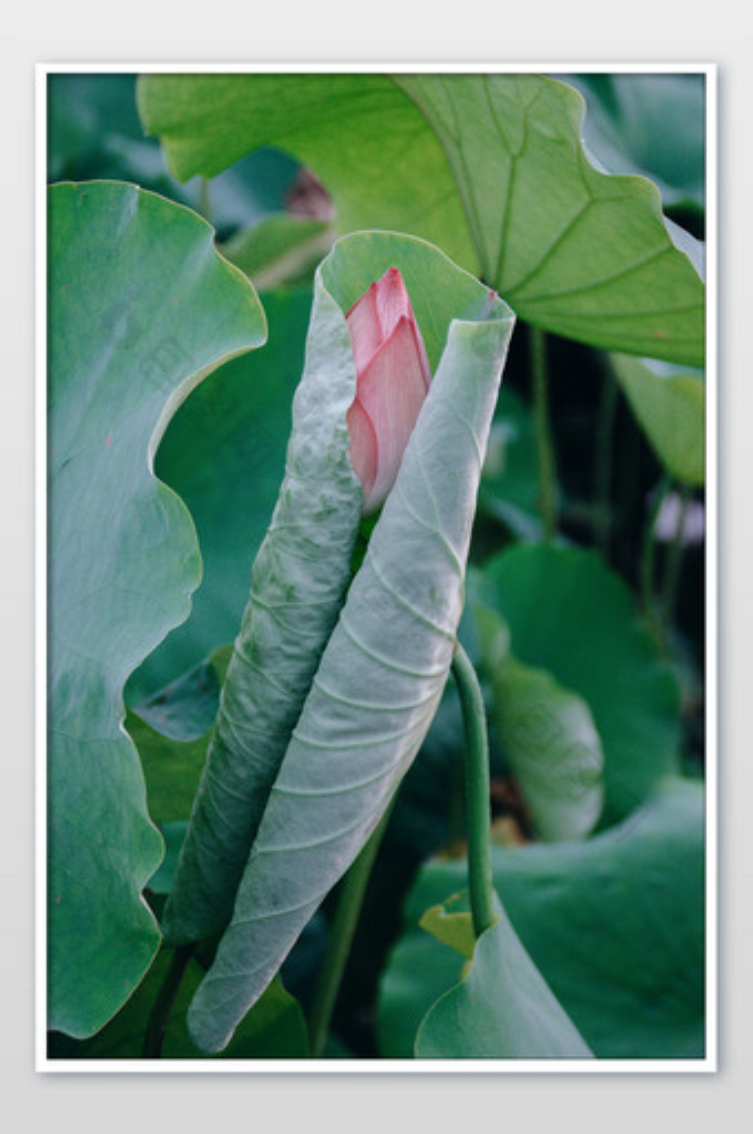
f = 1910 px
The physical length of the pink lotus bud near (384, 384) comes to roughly 4 inches.
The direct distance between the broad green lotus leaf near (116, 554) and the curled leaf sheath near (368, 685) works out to 6 inches.
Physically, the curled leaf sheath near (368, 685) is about 13 inches in length.
